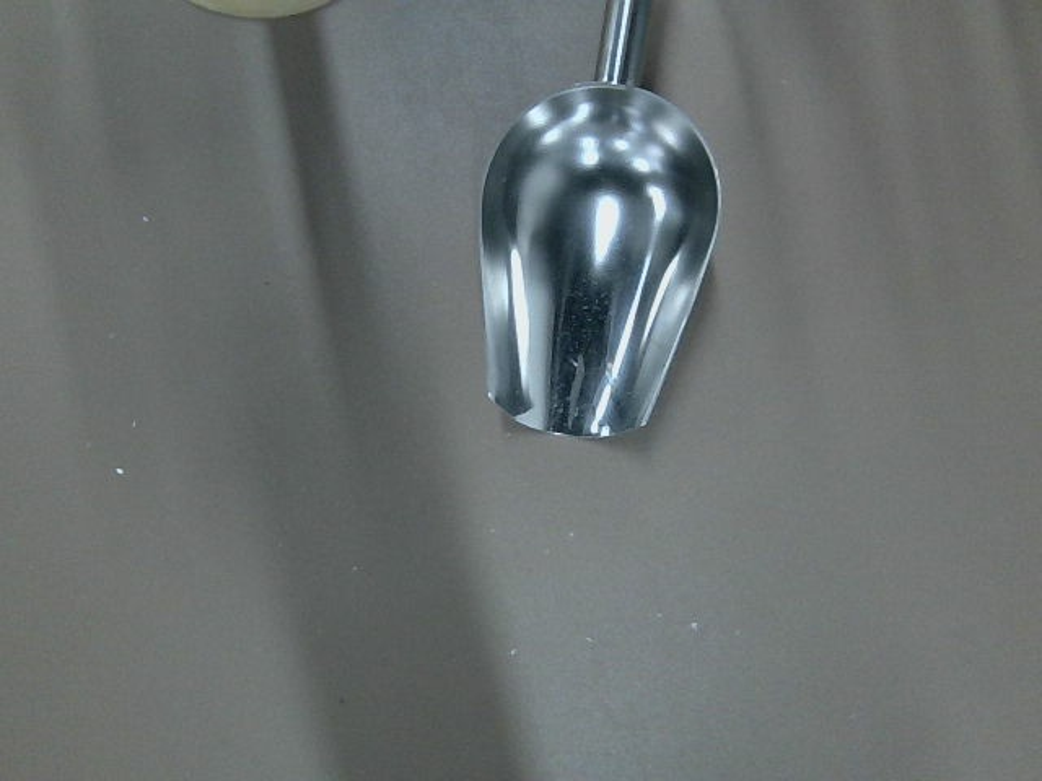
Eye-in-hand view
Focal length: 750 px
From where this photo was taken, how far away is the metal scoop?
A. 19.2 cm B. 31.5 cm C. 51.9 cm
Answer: B.
